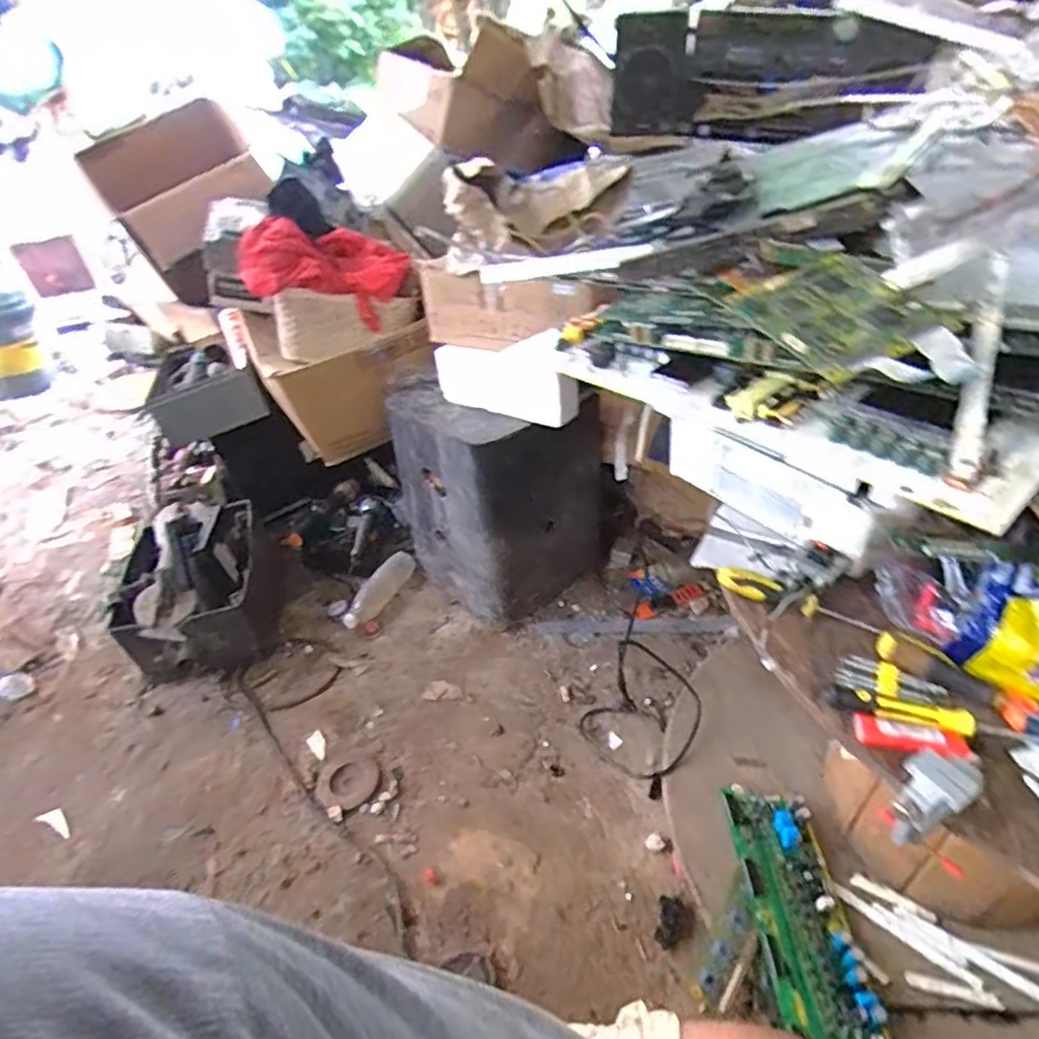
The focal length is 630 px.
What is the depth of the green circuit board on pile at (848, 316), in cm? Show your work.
Edges: (726, 301), (943, 325)
Real size ~ 16.6 cm
Apparent size = sqrt((943 - 726)**2 + (325 - 301)**2) = 218 px
Depth = focal length * real size / apparent size = 630 * 16.6 / 218 = 48.0 cm
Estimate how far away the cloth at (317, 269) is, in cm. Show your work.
Edges: (239, 242), (402, 290)
Real size ~ 32.5 cm
Apparent size = sqrt((402 - 239)**2 + (290 - 242)**2) = 170 px
Depth = focal length * real size / apparent size = 630 * 32.5 / 170 = 120.4 cm
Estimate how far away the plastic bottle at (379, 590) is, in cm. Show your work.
Edges: (411, 555), (346, 627)
Real size ~ 20.3 cm
Apparent size = sqrt((411 - 346)**2 + (627 - 555)**2) = 97 px
Depth = focal length * real size / apparent size = 630 * 20.3 / 97 = 131.8 cm
